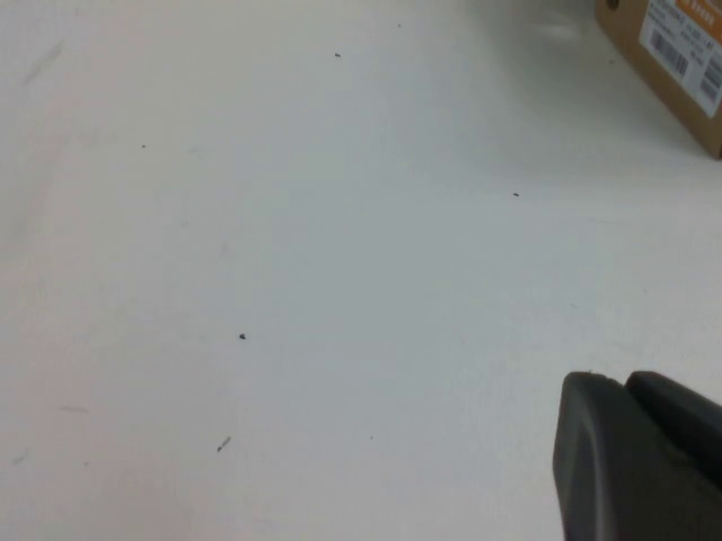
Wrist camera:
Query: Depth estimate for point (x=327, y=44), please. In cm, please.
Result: That's 48.5 centimetres.
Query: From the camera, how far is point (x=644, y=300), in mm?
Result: Close to 310 millimetres.
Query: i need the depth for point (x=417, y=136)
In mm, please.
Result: Depth: 402 millimetres.
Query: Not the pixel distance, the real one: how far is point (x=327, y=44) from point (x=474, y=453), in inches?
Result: 13.3 inches or so.
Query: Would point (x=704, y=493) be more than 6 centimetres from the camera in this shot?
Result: yep
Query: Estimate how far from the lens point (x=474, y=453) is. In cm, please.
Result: The depth is 24.6 centimetres.
